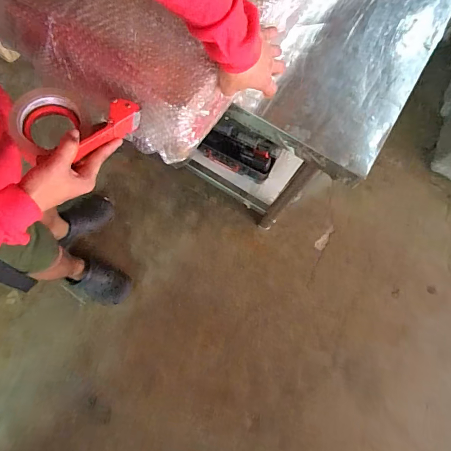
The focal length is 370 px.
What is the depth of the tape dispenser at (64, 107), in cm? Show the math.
Edges: (9, 126), (138, 126)
Physical size: about 18.0 cm
Apparent size = 138 - 9 = 129 px
Depth = focal length * physical size / apparent size = 370 * 18.0 / 129 = 51.6 cm
